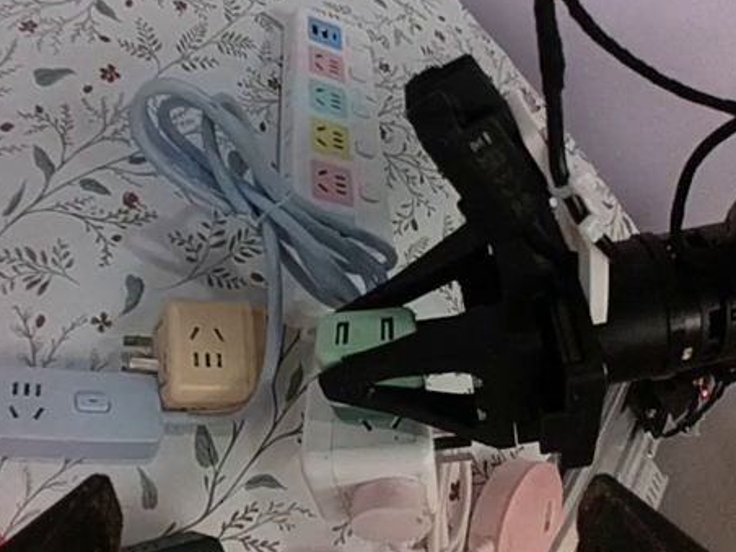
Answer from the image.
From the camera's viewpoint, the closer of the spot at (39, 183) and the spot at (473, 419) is the spot at (473, 419).
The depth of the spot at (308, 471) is 23.0 cm.
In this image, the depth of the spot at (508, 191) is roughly 15.5 cm.
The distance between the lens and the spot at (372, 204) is 44.2 cm.
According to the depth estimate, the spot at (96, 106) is 35.6 cm from the camera.
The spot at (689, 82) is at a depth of 60.7 cm.
